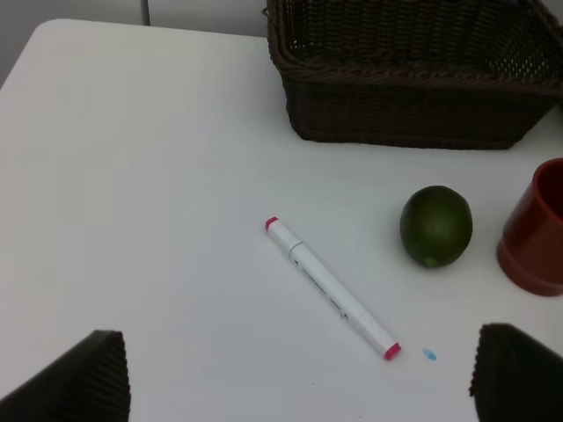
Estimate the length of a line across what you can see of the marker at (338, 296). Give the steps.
Physical size ~ 15.8 cm
Edges: (267, 221), (394, 355)
Size in the image = sqrt((394 - 267)**2 + (355 - 221)**2) = 185 px
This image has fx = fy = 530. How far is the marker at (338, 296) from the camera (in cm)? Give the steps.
Distance = focal length * physical size / size in the image = 530 * 15.8 / 185 = 45.3 cm
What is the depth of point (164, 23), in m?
0.682
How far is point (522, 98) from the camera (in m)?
0.485
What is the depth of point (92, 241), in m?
0.458
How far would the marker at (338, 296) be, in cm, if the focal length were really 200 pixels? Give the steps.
Distance = focal length * physical size / size in the image = 200 * 15.8 / 185 = 17.1 cm
